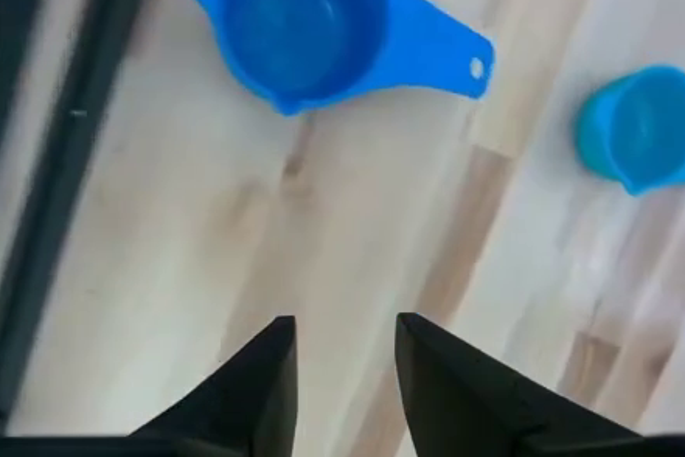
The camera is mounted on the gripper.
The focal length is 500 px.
How much more forward travel do the fingers need to be level with the small light blue cup at x=659, y=137? (Unit: mm) Reply in plain English. The axial distance from the jaws to the small light blue cup at x=659, y=137 is 202 mm.
what in-plane offset gets the end effector aligned with the small light blue cup at x=659, y=137 in the wrist cam view
(Unit: mm) Reply in plain English. The planar move that aligns the end effector with the small light blue cup at x=659, y=137 is 201 mm right and 17 mm up.
